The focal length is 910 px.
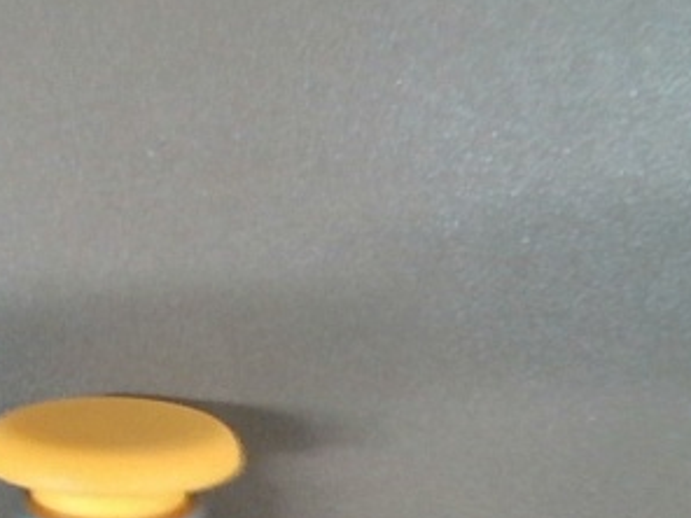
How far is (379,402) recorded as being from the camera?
0.150 m

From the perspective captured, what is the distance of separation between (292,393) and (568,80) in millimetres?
67

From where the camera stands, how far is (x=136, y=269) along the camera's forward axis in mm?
149

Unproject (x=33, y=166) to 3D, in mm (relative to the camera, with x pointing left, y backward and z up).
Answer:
(52, -148, 16)

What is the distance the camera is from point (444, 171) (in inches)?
5.97

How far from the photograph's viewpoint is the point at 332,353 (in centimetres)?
15.0

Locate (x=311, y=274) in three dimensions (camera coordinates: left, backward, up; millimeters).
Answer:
(6, -150, -3)

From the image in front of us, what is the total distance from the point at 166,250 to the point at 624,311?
0.244 feet

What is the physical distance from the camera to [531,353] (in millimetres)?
151

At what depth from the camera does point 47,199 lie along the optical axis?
14.8cm

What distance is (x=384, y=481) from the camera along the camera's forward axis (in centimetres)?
15.0

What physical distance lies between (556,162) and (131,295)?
0.072 meters

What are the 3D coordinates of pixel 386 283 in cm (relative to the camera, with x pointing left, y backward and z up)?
(-0.6, -15.1, -0.4)

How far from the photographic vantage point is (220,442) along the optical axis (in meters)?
0.131

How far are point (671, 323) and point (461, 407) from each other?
3.5cm

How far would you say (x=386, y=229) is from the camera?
151mm

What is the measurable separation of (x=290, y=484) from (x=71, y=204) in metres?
0.060

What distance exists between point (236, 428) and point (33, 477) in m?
0.041
